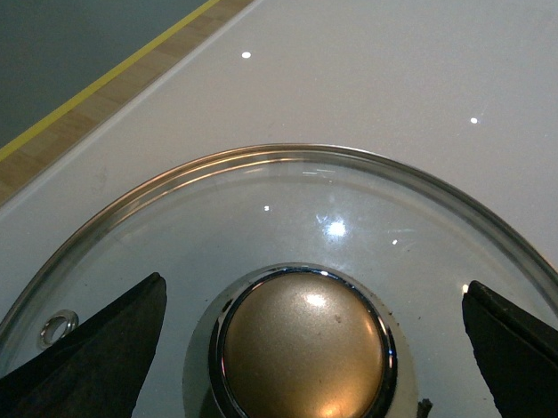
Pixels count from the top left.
Compute the depth of the brass-coloured lid knob at column 303, row 352 in camera coordinates. Answer: About 77 mm.
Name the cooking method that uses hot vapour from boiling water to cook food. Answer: Steaming
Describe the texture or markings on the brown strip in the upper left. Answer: The brown strip has a wood-grain look with light and dark patches.
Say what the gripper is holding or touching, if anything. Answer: The gripper doesn't appear to be holding anything; its dark fingers are open on either side of the knob.
The spot at column 543, row 220 is how far from the camera? Answer: About 180 mm.
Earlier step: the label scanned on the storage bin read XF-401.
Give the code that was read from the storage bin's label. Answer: XF-401
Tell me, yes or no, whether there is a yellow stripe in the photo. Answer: Yes, there is a yellow stripe near the upper left corner.
